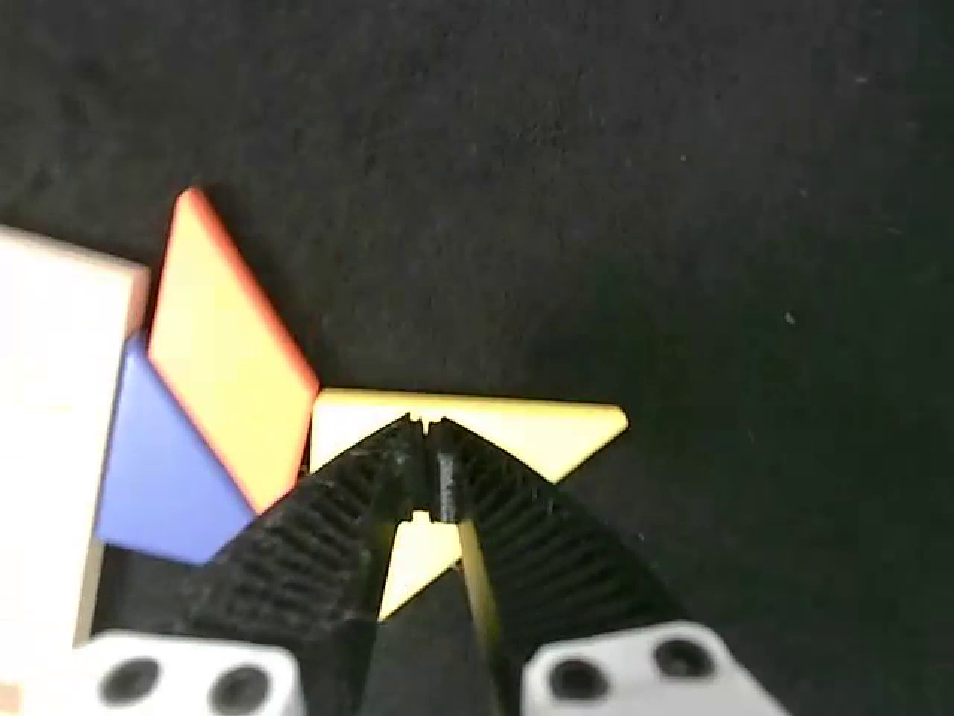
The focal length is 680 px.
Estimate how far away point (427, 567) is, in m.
0.168
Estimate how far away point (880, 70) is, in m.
0.145
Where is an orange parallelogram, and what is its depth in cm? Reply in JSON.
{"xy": [224, 349], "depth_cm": 15.1}
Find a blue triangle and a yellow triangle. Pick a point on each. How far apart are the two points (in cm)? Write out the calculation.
Blue triangle: at (164, 479), depth: about 15.8 cm
Yellow triangle: at (516, 431), depth: about 15.9 cm
Gap in the image plane: about 8.3 cm
Depth gap = 15.9 - 15.8 = 0.1 cm
Total distance = sqrt(gap in the image plane^2 + depth gap^2) = sqrt(8.3^2 + 0.1^2) = 8.3 cm
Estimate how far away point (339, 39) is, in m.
0.138
